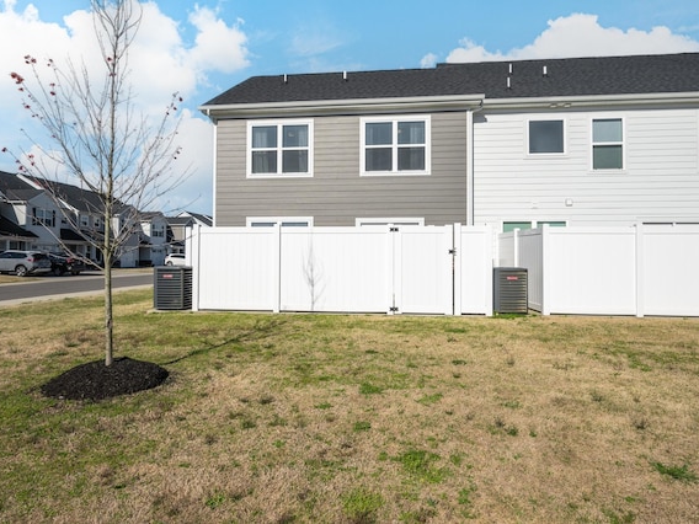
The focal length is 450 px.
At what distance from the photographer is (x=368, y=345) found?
7.27m

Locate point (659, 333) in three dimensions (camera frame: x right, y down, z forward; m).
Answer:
(5.57, 1.30, 8.08)

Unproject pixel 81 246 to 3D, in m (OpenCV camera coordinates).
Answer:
(-27.96, -1.62, 46.33)

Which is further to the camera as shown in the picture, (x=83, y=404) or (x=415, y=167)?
(x=415, y=167)

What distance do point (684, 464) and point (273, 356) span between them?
15.9ft

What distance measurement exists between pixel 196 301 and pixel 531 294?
8.18 m

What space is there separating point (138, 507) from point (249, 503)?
2.24 ft

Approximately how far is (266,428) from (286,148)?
413 inches

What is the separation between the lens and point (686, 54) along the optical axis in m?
14.9

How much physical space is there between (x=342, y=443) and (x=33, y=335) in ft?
23.7

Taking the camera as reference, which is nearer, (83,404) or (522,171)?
(83,404)

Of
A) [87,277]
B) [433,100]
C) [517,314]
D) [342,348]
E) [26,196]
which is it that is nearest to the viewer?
[342,348]

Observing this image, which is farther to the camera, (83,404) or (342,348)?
(342,348)

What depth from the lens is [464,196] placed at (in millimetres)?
12519

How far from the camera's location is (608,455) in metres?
3.51

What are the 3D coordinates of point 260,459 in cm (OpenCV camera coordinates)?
(-68, 151, 341)

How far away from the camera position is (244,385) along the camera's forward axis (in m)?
5.16

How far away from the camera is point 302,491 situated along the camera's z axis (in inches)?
117

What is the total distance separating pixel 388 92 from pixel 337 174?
9.62ft

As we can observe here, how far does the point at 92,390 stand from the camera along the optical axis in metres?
4.76

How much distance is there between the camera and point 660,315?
972cm

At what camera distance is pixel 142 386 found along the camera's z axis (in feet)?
16.3

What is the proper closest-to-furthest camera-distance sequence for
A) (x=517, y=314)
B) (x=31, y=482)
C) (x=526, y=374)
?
(x=31, y=482) → (x=526, y=374) → (x=517, y=314)
